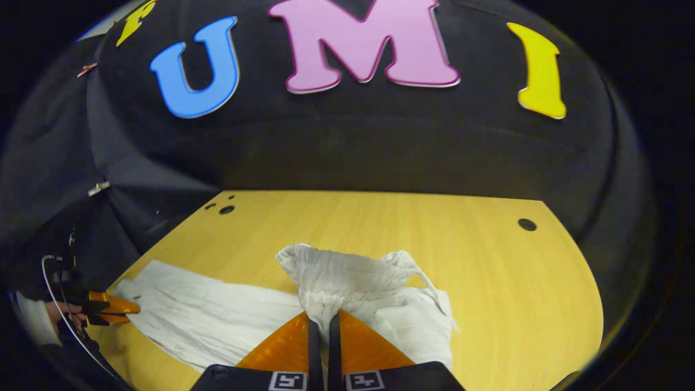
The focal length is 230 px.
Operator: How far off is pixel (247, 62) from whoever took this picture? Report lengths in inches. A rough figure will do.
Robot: ~16 in
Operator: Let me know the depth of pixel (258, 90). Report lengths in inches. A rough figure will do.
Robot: ~18 in
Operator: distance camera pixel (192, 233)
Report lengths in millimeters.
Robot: ~521 mm
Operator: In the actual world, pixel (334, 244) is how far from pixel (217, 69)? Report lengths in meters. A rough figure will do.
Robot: ~0.57 m
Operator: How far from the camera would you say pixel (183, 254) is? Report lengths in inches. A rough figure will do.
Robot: ~17 in
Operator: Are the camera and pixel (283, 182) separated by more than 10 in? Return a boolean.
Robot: True
